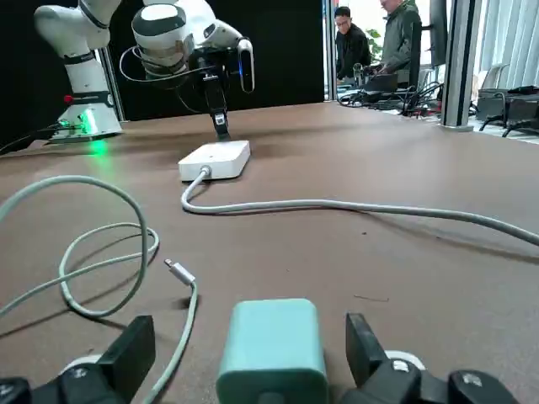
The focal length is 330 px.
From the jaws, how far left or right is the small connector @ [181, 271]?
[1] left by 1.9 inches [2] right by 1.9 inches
1

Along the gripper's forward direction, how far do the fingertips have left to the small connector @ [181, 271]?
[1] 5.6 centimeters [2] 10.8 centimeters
1

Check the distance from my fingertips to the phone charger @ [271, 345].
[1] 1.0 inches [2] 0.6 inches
1

